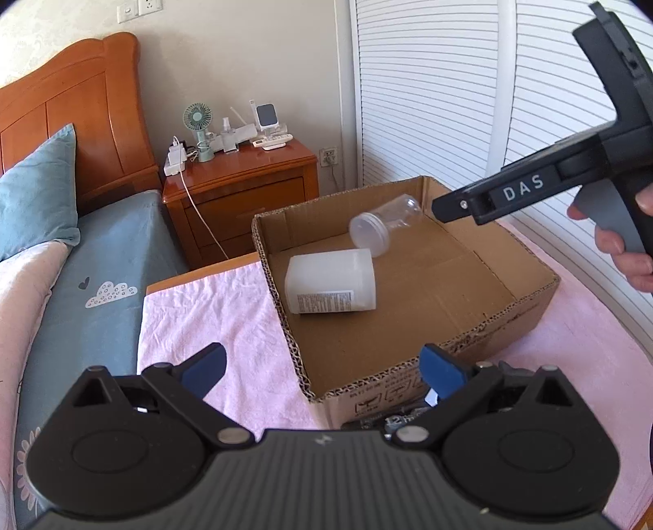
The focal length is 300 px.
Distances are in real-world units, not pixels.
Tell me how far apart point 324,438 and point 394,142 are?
3.752 ft

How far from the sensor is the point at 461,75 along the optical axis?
604 mm

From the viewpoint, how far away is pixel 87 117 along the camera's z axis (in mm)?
671

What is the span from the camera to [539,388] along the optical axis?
6.8 cm

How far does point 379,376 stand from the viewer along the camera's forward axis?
18.3 centimetres

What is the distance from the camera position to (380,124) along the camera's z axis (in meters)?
1.077

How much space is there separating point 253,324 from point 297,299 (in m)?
0.072

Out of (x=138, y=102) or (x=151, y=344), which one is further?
(x=138, y=102)

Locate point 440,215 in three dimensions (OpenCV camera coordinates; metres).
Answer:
(0.082, -0.040, 0.196)

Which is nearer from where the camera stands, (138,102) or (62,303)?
(62,303)

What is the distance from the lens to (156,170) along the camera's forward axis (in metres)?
0.857

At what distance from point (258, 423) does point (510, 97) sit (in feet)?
2.364

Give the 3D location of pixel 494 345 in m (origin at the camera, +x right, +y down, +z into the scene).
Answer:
(0.152, 0.063, 0.232)

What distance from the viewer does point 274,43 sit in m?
0.921

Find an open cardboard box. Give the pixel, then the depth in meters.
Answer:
(527, 302), 0.208 meters

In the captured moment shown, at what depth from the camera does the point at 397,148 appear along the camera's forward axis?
1.030 m

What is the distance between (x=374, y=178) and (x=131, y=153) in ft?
3.218

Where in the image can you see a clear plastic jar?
[386, 228]

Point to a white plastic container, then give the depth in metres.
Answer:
(331,281), 0.276 metres

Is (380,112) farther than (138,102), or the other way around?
(380,112)
